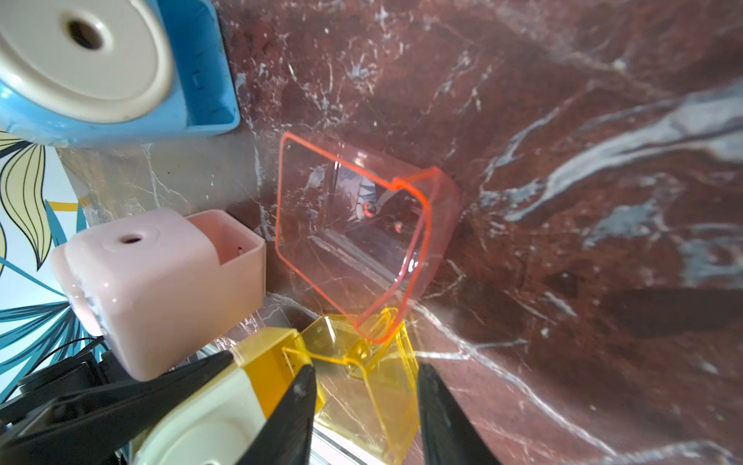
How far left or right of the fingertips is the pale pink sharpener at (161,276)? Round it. 4 in left.
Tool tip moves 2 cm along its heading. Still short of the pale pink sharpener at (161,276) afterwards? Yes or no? Yes.
